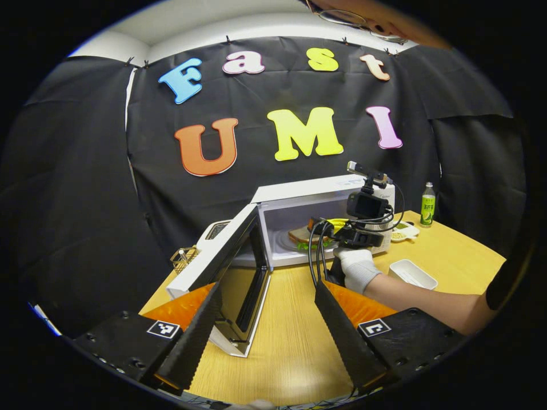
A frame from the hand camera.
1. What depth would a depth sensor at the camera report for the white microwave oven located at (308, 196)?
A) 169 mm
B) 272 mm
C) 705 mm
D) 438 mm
D) 438 mm
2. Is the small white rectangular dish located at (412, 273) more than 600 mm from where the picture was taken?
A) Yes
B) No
B) No
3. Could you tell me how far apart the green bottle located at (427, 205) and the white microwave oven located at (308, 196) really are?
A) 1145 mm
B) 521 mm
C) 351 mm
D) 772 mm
B) 521 mm
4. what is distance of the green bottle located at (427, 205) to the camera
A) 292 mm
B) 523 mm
B) 523 mm
